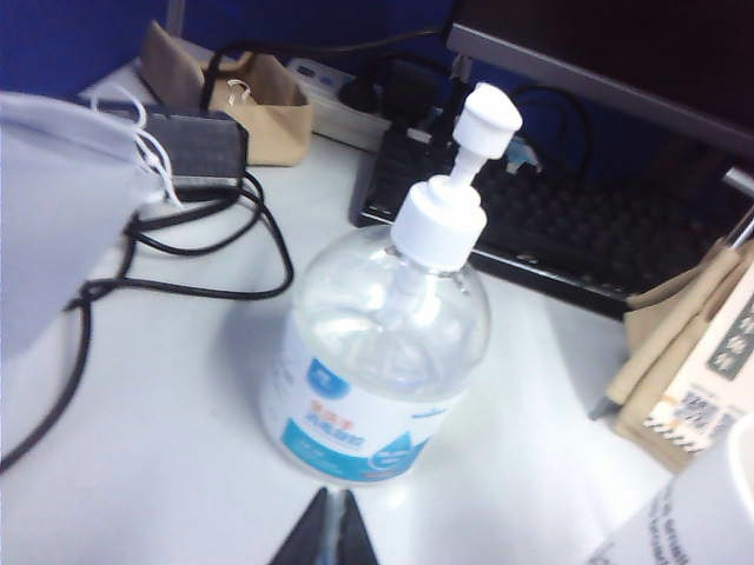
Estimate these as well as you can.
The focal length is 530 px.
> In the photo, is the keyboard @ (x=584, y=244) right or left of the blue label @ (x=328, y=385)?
right
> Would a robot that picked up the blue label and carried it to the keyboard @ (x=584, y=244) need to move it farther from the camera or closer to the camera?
farther
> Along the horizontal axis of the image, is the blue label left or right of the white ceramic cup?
left
